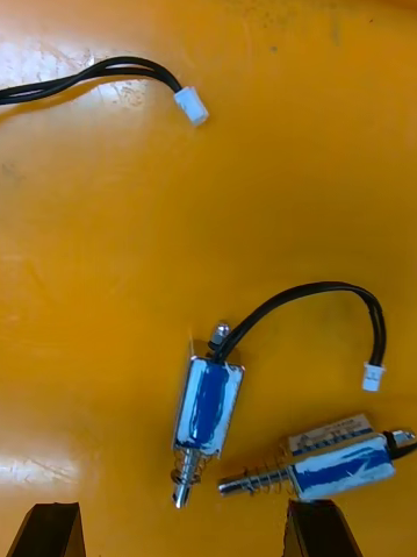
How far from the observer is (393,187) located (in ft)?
0.43

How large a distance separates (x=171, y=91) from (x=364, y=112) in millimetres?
52

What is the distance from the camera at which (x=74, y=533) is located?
9.0 cm

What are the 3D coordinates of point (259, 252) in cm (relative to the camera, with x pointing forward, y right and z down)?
(13.2, 1.5, -0.7)

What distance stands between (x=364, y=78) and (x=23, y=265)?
105 mm

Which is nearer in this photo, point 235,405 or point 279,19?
point 279,19

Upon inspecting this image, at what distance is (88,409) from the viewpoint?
140 millimetres

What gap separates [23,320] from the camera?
132 millimetres

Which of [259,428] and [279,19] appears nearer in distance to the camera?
[279,19]

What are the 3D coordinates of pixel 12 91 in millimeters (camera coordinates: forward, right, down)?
(110, -48, -45)

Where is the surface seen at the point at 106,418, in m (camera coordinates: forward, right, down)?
(0.141, -0.032, 0.044)

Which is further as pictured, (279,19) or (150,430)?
(150,430)

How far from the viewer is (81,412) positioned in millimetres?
140

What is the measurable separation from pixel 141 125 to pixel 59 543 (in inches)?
3.92

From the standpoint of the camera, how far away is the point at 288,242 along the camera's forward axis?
132 mm

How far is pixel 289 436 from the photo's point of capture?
14.7cm

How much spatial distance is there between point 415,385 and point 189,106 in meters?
0.11

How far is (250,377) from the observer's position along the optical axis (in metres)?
0.14

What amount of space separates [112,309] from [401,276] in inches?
3.37

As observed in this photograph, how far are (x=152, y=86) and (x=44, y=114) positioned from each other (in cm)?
2.9

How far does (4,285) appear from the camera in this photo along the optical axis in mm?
129
